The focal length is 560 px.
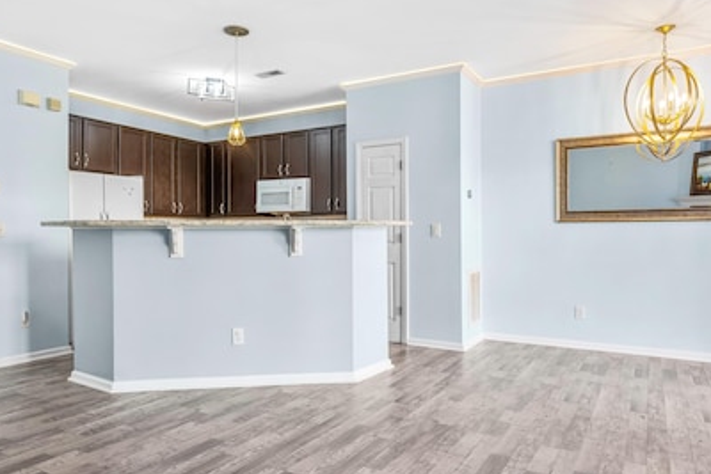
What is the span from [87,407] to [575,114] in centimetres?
478

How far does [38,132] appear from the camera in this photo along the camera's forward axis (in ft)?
15.4

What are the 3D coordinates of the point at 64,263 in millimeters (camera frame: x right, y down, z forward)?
(-2630, 242, 4896)

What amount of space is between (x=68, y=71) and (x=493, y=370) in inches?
180

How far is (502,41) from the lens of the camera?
184 inches

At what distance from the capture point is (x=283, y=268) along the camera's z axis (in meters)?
4.02

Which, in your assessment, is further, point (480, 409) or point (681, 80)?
point (681, 80)

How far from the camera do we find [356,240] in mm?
4197

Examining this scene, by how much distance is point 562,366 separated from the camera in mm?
4665

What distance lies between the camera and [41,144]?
15.5 ft

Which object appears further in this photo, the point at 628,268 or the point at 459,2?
the point at 628,268

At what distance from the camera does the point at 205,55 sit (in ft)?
15.9

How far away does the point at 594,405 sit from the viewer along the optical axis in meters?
3.65

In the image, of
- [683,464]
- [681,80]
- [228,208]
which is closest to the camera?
[683,464]

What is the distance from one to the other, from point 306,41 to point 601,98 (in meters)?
2.77

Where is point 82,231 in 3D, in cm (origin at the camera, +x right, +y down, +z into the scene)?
(-200, -4, 399)

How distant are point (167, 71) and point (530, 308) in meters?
4.18

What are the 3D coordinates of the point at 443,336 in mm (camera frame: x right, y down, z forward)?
(822, 948, 5356)

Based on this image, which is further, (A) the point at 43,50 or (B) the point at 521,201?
(B) the point at 521,201

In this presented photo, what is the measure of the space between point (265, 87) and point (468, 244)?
2.63 metres

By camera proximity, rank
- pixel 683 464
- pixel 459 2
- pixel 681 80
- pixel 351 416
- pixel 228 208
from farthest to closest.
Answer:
pixel 228 208
pixel 681 80
pixel 459 2
pixel 351 416
pixel 683 464

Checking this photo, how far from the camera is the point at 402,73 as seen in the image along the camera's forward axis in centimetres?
546

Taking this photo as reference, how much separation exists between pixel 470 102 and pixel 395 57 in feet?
3.15
